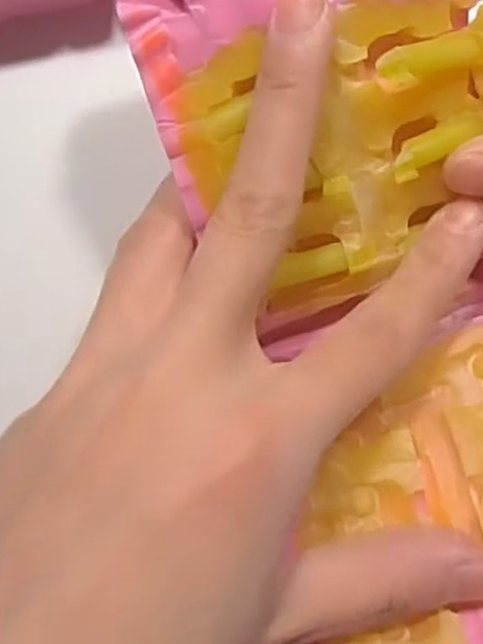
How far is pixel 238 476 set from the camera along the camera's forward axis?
0.14 metres

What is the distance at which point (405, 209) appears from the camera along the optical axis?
17.9 centimetres

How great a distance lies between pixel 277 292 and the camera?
19.0cm

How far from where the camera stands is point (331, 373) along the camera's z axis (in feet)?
0.52

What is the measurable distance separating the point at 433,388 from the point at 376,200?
0.05m

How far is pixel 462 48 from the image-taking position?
0.515ft

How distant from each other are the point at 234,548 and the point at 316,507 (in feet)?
0.16

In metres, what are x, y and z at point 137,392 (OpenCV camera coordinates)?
(-0.018, 0.011, 0.151)

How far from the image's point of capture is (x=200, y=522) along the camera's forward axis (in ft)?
0.46

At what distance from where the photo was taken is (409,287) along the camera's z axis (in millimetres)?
170

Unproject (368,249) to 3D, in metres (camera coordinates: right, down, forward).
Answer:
(0.031, -0.018, 0.181)

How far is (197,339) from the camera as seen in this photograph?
154 mm

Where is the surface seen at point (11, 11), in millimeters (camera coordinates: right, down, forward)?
(-58, -80, 194)

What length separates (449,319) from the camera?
0.20 metres
